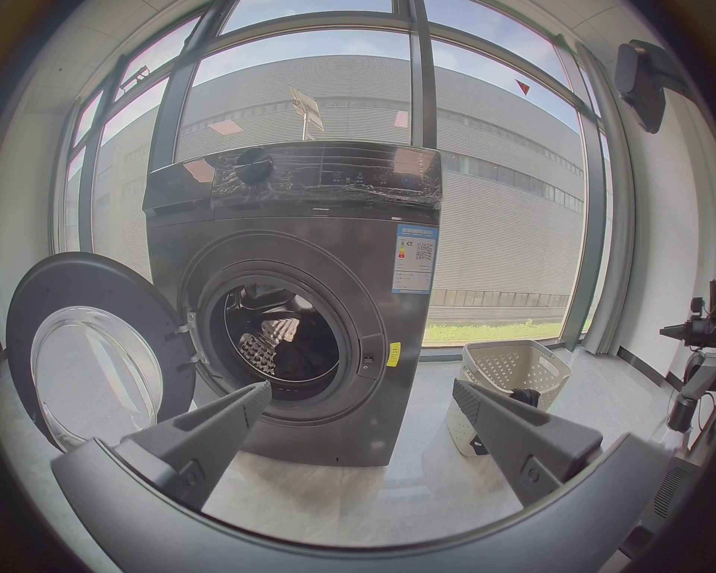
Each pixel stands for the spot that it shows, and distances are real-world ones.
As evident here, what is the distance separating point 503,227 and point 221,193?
1200 millimetres

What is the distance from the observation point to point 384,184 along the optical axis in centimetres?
26.1

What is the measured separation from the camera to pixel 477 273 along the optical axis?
0.948 metres

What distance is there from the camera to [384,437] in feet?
1.397

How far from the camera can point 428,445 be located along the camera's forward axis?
0.559 m

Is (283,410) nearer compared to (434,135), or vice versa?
(283,410)

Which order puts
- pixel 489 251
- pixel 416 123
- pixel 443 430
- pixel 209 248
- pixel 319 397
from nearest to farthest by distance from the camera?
pixel 209 248
pixel 319 397
pixel 443 430
pixel 416 123
pixel 489 251

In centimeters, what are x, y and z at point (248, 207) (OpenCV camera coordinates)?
(-17.3, -12.5, 27.2)

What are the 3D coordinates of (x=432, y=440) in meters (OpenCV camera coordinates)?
(0.280, 0.577, 0.579)

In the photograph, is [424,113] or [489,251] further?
[489,251]

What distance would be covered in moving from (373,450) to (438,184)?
651mm

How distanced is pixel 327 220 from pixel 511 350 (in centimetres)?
82.5

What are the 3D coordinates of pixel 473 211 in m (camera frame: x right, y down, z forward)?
(0.578, -0.373, 0.847)

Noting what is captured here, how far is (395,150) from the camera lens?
0.256 meters

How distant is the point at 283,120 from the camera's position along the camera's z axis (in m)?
0.757

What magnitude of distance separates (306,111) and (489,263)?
4.067 feet

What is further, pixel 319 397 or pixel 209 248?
pixel 319 397

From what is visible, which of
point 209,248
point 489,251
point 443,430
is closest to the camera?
point 209,248

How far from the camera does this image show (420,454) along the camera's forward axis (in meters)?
0.527

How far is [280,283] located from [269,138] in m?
0.934

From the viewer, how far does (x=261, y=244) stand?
29.6 cm

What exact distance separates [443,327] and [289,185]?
1063 mm

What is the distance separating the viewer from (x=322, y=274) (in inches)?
12.27
